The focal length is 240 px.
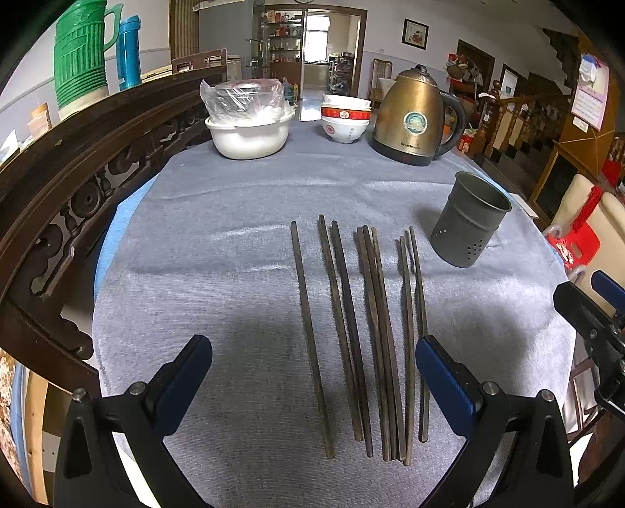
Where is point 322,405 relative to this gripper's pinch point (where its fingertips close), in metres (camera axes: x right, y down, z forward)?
(0.009, 0.075, 0.040)

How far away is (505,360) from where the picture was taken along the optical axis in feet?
0.626

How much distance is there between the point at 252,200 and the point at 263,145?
149 millimetres

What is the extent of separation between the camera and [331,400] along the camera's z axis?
0.569 feet

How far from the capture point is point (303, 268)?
0.260 meters

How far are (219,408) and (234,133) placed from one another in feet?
1.389

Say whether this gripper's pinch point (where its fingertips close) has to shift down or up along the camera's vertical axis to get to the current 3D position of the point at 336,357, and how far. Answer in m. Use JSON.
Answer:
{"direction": "down", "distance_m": 0.043}

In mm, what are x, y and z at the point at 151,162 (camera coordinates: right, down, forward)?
(-347, -230, 398)

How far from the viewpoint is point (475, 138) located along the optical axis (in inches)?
89.85

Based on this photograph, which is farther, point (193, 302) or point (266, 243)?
point (266, 243)

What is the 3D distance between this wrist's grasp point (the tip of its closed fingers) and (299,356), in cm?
7.9

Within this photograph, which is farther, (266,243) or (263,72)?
(263,72)

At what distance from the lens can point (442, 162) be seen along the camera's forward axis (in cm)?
52.2

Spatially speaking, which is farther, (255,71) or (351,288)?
(255,71)

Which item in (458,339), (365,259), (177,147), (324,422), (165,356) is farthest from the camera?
(177,147)

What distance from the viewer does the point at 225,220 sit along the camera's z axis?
1.005 ft

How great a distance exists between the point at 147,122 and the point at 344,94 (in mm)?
4693

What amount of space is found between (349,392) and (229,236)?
8.80 inches

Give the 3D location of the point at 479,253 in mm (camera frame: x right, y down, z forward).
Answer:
(222, -20, 261)

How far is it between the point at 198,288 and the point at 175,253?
6.8cm

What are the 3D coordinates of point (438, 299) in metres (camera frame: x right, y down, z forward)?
(0.143, 0.035, 0.243)

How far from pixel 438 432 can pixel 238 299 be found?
0.752 ft

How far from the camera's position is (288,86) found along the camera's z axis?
3.121m

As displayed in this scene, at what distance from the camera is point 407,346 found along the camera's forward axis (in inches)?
8.15

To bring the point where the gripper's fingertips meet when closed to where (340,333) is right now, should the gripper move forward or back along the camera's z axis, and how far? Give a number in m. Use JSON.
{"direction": "forward", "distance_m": 0.083}

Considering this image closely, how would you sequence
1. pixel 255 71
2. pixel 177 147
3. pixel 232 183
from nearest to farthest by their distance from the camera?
1. pixel 232 183
2. pixel 177 147
3. pixel 255 71

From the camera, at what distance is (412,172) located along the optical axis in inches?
17.73
